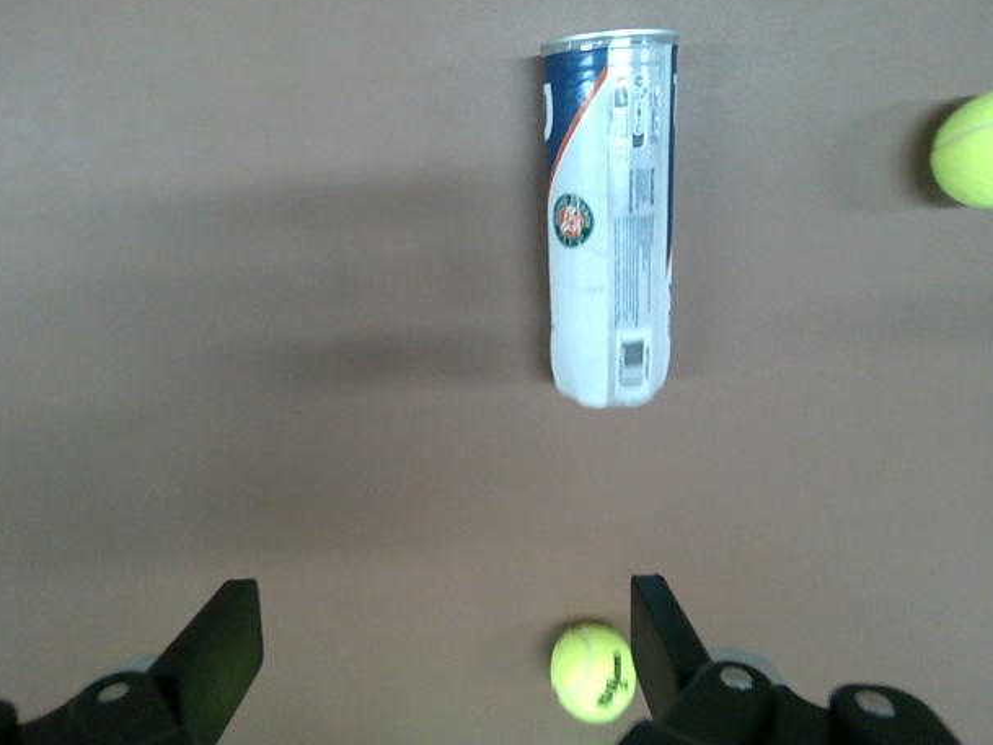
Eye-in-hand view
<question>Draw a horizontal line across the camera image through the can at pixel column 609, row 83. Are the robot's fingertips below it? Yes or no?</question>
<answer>yes</answer>
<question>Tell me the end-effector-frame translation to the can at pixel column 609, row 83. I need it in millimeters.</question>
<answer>right by 74 mm, up by 179 mm, forward by 177 mm</answer>
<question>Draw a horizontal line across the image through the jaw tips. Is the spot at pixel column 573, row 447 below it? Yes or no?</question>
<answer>no</answer>
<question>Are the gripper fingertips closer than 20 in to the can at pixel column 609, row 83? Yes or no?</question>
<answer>yes</answer>
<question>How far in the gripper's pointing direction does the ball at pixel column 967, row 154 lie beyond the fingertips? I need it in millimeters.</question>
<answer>about 204 mm</answer>
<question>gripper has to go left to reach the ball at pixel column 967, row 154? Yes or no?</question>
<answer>no</answer>
